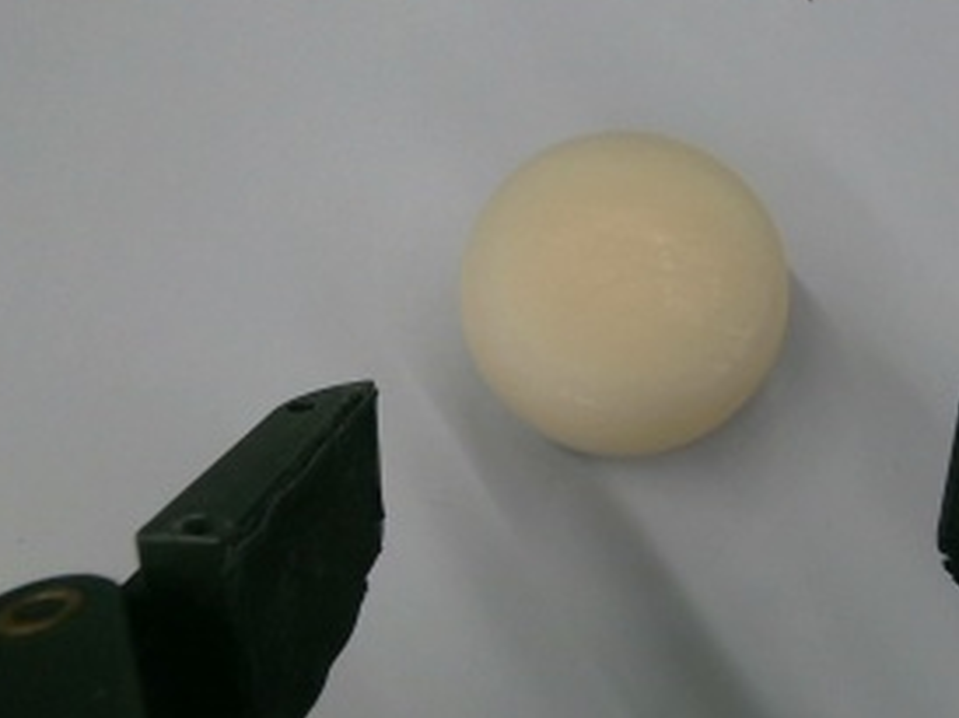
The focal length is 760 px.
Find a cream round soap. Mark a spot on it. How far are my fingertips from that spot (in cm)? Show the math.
Where the fingertips would meet: pixel (647, 411), depth ~ 11.2 cm
Cream round soap: pixel (628, 271), depth ~ 14.3 cm
Ahead = object depth - fingertip depth = 14.3 - 11.2 = 3.1 cm
Right of the fingertips ~ -0.1 cm
Down from the fingertips ~ -2.5 cm
Total distance = sqrt(ahead**2 + right**2 + down**2) = sqrt(3.1**2 + (-0.1)**2 + (-2.5)**2) = 4.0 cm
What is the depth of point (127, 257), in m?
0.18
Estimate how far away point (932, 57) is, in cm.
20.3
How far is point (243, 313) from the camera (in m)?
0.18
